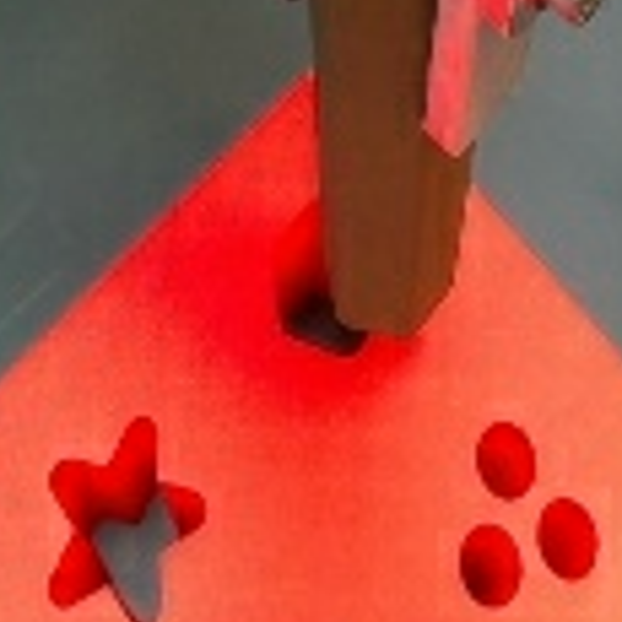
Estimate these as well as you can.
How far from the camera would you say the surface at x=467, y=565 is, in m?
0.220 m, roughly.
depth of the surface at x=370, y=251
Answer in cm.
About 17.7 cm.
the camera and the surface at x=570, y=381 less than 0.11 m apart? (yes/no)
No
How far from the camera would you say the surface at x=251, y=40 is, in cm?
I'd estimate 30.7 cm.
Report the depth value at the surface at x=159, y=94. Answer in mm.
That's 300 mm.
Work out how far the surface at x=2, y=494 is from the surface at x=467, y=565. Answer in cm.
It comes to 11.5 cm.
